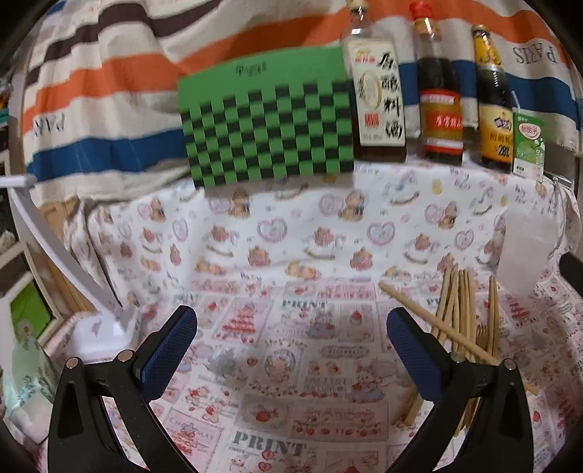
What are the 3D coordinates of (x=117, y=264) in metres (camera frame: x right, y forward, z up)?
(-0.310, 0.314, -0.039)

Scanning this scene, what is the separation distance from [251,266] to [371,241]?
0.158 metres

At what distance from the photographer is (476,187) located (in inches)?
8.05

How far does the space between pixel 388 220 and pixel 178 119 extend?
316mm

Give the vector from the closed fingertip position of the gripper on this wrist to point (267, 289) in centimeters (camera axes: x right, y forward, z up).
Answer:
(-2.9, 15.6, -2.6)

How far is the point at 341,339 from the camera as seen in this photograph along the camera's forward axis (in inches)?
7.85

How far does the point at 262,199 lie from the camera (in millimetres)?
249

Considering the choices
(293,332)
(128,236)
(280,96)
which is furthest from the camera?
(128,236)

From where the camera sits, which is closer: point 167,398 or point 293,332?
point 167,398

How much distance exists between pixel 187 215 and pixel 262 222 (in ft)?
0.333

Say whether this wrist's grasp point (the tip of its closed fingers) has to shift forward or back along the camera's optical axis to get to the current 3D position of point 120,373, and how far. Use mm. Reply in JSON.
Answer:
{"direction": "back", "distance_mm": 80}

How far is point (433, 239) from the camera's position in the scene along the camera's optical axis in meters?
0.247

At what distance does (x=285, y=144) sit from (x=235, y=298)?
0.194 metres

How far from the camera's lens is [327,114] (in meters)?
0.180

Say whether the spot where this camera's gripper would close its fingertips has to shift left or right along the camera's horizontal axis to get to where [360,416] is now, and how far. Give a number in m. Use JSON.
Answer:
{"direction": "right", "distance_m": 0.053}

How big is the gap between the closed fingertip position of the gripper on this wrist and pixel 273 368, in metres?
0.091

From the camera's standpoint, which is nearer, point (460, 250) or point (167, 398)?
point (167, 398)

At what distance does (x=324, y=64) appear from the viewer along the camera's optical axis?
0.507 ft

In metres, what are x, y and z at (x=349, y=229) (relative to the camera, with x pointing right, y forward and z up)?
(0.070, 0.258, 0.016)

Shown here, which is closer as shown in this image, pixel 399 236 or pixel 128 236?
pixel 399 236

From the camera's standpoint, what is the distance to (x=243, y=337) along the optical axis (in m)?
0.214

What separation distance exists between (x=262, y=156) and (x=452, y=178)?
8.71 inches

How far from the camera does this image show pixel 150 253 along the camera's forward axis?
311 mm

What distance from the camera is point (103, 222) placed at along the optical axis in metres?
0.294

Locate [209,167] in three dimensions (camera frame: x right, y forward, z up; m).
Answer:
(-0.085, 0.217, 0.080)

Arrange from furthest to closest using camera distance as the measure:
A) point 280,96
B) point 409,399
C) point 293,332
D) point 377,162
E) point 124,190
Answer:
point 124,190 > point 377,162 > point 293,332 > point 280,96 > point 409,399

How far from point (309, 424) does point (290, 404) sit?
0.077 feet
